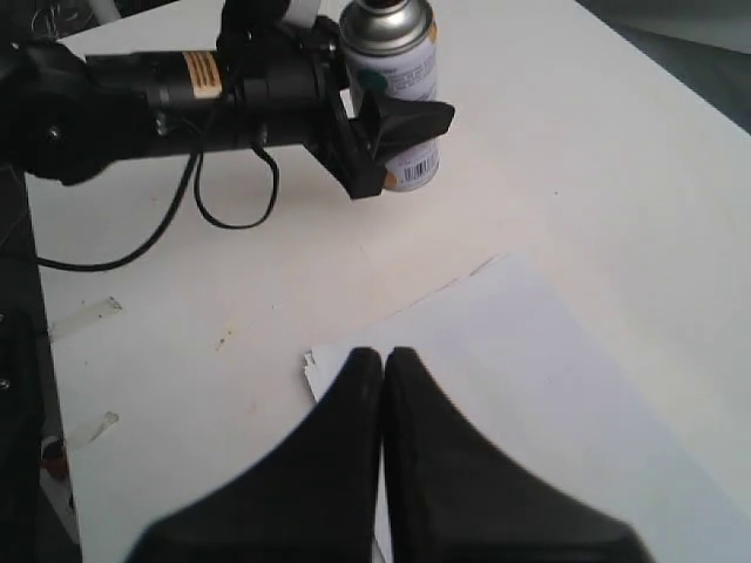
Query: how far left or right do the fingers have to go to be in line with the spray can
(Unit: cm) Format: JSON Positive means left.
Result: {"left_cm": -1.2}
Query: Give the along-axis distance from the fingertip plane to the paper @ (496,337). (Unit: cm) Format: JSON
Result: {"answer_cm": 33.2}
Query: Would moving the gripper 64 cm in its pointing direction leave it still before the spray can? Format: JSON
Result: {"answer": false}
